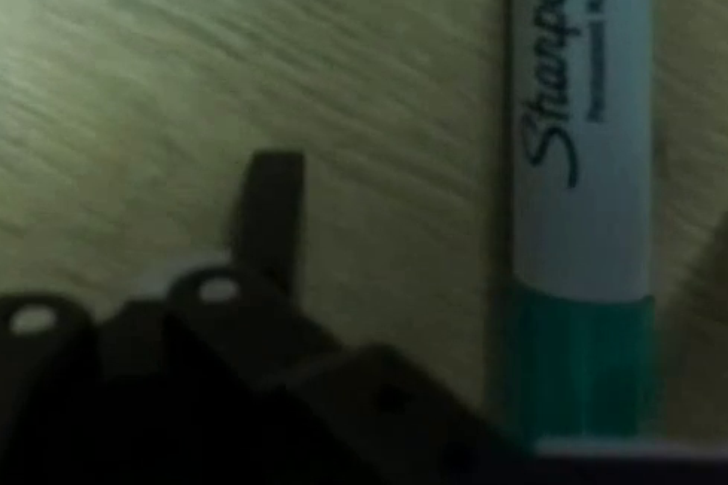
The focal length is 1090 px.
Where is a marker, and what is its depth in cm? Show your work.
Pixel: (581, 374)
Edge pixels: (511, 63), (651, 63)
Apparent size = 651 − 511 = 140 px
Physical size ≈ 2.1 cm
Distance = focal length × physical size / apparent size = 1090 × 2.1 / 140 = 16.4 cm
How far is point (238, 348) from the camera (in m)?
0.108
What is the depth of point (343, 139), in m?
0.173
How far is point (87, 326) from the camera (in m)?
0.111
